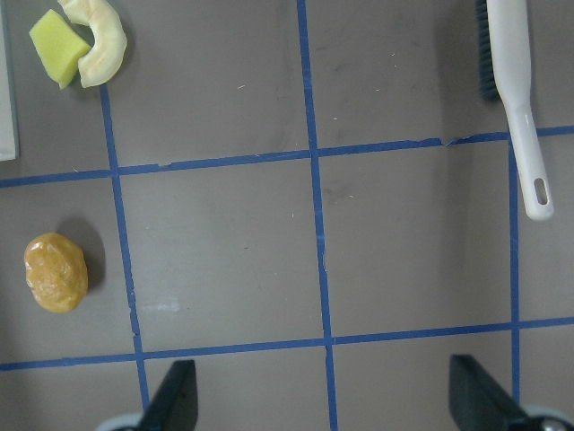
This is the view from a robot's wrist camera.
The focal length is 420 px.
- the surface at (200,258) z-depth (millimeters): 524
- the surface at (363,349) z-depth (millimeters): 536
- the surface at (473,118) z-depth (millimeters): 496
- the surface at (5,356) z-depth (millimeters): 546
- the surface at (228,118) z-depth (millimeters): 501
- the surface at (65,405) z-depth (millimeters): 553
